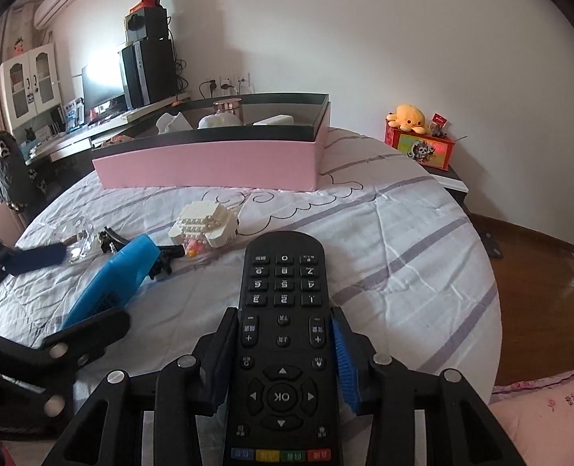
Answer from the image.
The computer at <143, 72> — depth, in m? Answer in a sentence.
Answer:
Measured from the camera, the computer at <143, 72> is 0.842 m away.
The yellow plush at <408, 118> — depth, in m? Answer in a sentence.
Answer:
Measured from the camera, the yellow plush at <408, 118> is 0.923 m away.
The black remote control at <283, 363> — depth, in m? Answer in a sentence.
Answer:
Measured from the camera, the black remote control at <283, 363> is 0.086 m away.
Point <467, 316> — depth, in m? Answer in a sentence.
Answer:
Measured from the camera, point <467, 316> is 0.106 m away.
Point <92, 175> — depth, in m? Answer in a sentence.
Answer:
Measured from the camera, point <92, 175> is 0.304 m away.
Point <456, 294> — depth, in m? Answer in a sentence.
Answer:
Measured from the camera, point <456, 294> is 0.118 m away.
